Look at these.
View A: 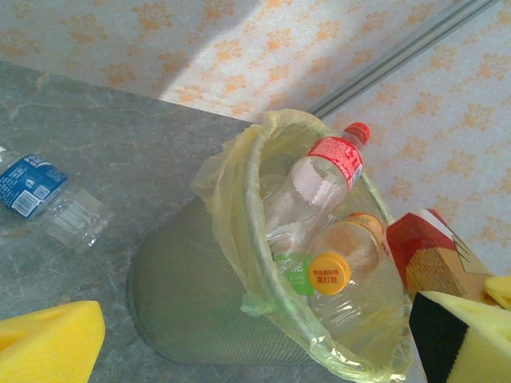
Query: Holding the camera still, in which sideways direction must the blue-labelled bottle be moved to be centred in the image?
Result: right
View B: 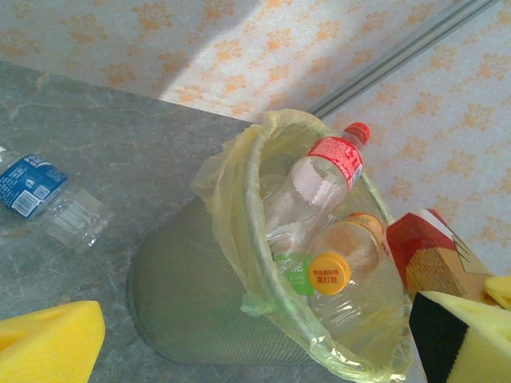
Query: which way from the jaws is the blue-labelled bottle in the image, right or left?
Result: left
